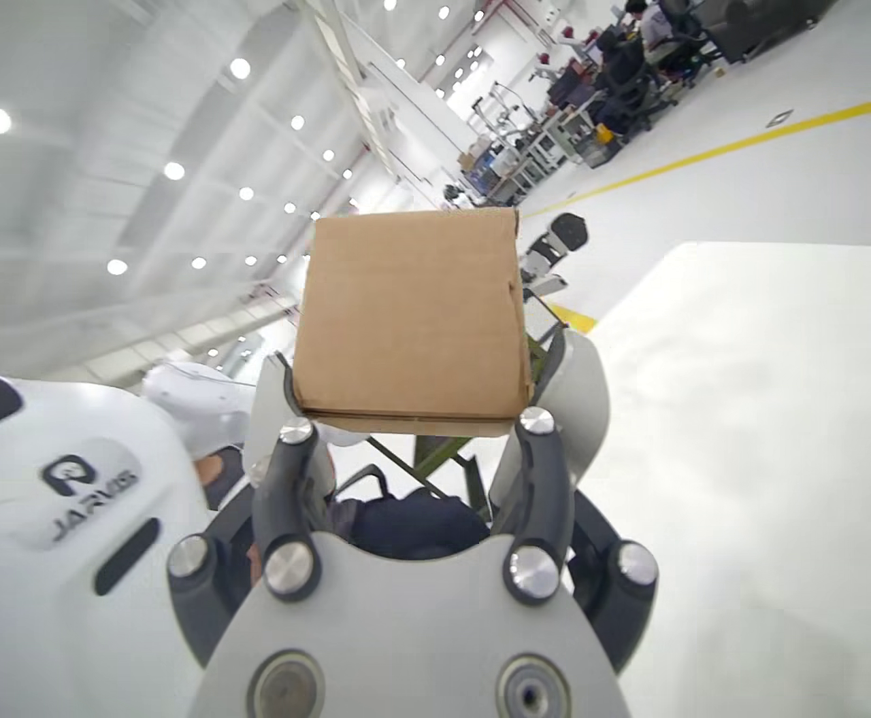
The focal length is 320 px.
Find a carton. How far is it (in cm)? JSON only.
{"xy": [412, 319], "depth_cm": 11.1}
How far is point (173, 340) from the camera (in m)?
5.56
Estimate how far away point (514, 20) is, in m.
4.72
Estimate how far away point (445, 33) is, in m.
5.38
